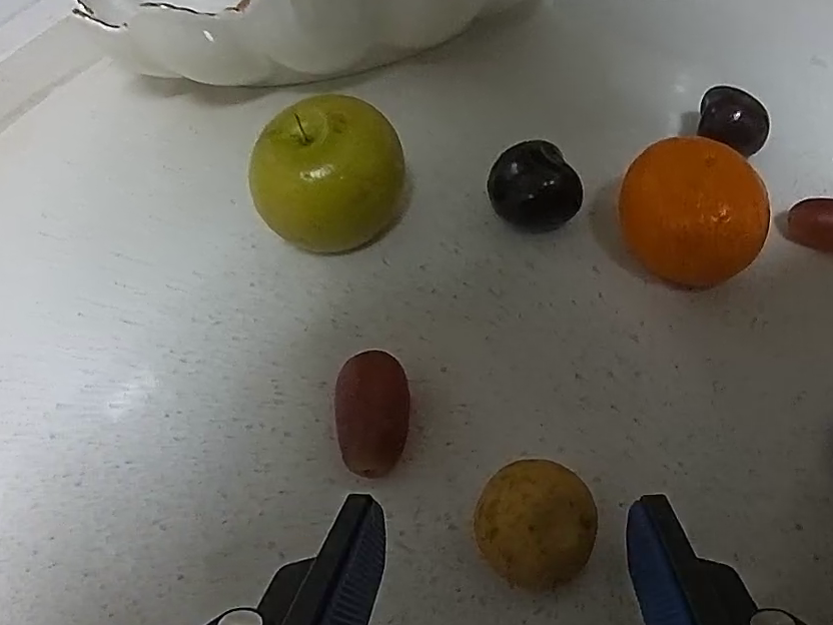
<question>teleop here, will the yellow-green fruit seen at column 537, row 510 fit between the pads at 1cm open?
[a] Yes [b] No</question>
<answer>b</answer>
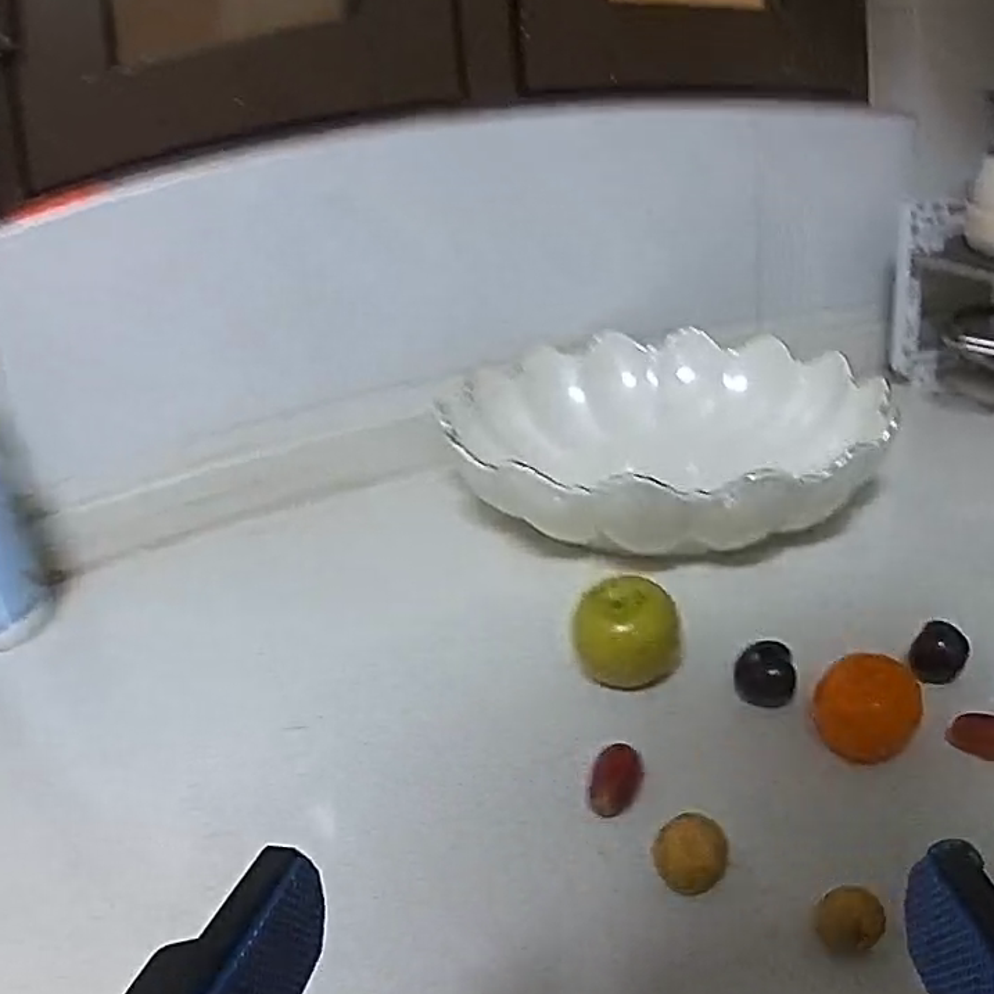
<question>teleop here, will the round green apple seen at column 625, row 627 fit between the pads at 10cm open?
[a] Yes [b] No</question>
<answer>a</answer>
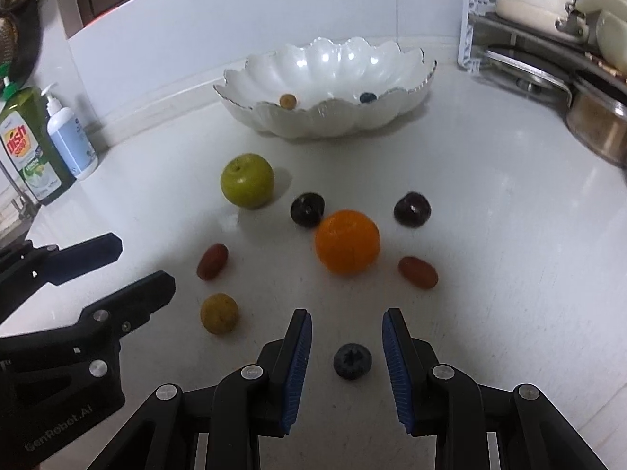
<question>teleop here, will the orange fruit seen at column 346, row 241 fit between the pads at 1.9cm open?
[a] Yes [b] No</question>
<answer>b</answer>
